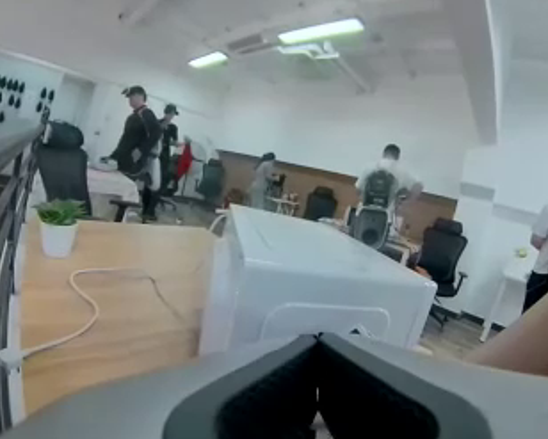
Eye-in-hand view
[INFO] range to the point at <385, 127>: 3452 mm
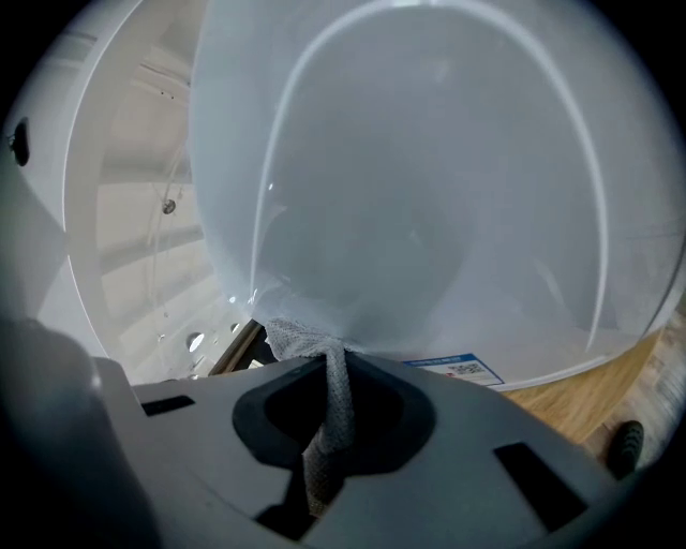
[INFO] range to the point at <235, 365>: 354 mm
